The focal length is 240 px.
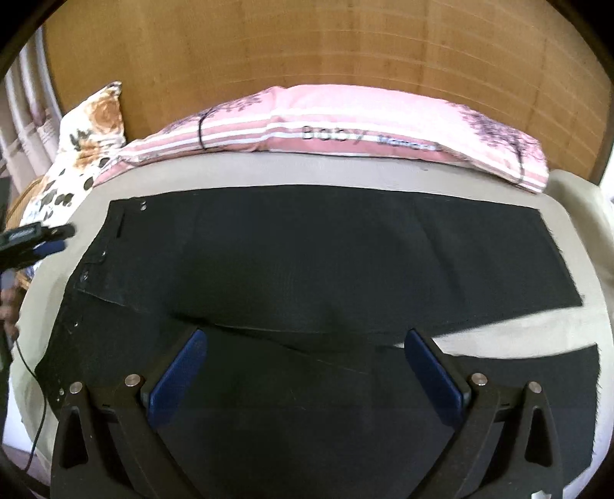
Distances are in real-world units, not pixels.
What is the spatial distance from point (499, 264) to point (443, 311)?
11.2 cm

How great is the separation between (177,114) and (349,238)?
0.60m

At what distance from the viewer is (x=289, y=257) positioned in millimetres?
235

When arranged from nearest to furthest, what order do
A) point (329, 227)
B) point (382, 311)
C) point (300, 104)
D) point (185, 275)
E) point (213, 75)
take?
point (382, 311), point (185, 275), point (329, 227), point (300, 104), point (213, 75)

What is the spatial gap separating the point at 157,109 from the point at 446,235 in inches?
29.24

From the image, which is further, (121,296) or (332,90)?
(332,90)

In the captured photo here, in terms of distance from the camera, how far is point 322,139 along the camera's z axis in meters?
0.33

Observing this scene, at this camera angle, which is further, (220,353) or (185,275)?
(185,275)

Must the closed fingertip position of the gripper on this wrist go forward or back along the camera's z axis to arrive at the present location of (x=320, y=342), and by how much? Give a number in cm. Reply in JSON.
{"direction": "forward", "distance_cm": 5.0}

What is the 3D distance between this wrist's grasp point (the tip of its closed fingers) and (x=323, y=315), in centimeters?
6.5

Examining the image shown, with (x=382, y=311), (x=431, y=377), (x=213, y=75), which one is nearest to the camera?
(x=431, y=377)

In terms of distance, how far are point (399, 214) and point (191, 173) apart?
339 mm

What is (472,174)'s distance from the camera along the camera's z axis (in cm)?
31.8

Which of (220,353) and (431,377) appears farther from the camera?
(220,353)

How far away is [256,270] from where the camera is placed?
0.737 feet

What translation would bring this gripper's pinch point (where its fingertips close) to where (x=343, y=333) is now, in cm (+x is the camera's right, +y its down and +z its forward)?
(2.9, 2.2, 5.3)

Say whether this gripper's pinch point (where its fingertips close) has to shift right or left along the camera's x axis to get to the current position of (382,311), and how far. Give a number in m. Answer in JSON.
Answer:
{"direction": "right", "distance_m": 0.065}

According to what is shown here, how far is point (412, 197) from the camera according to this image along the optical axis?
281 millimetres

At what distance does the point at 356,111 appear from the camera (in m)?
0.30

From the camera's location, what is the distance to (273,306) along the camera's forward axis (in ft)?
0.65

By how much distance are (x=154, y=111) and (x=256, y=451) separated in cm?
77.4

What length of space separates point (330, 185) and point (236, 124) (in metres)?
0.20

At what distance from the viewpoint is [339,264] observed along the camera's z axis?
22.6cm

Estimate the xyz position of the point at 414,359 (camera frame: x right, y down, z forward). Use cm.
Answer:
(5.2, 4.7, 9.7)

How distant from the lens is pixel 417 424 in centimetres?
13.3

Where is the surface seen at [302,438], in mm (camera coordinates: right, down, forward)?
(-2, 129, 136)

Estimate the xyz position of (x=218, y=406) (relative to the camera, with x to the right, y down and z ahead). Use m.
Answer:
(-0.068, 0.115, 0.152)
